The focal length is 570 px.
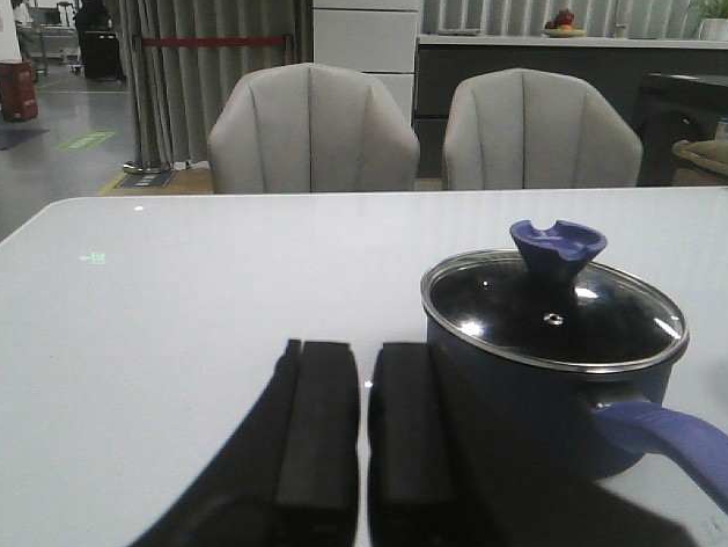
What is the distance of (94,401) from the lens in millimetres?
425

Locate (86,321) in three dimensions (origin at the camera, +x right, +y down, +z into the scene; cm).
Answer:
(-25.7, 4.4, 53.2)

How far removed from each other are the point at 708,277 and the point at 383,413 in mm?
678

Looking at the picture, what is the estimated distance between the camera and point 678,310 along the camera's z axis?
383 mm

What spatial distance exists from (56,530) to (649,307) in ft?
1.264

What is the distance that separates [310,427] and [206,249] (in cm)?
63.0

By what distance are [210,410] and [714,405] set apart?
14.71 inches

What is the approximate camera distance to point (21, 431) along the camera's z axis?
394 millimetres

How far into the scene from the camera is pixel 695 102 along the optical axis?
2073 mm

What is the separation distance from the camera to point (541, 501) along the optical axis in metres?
0.072

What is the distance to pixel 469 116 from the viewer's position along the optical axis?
4.440 feet

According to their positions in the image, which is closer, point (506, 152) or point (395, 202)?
point (395, 202)

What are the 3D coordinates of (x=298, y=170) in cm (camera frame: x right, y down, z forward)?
(-16.5, -25.7, 141.2)

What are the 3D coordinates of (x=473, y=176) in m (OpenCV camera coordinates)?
(0.267, -0.234, 1.366)

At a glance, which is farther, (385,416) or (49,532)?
(49,532)

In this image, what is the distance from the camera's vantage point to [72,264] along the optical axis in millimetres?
648

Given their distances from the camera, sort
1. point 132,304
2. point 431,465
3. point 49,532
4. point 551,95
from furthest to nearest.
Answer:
point 551,95
point 132,304
point 49,532
point 431,465

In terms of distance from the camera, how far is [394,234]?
75.9 centimetres

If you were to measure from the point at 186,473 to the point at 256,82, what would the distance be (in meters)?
1.158

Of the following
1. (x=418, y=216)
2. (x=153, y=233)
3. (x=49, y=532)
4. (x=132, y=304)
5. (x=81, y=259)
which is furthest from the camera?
(x=418, y=216)

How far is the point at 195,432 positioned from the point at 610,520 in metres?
0.367

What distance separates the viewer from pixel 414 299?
58.4cm
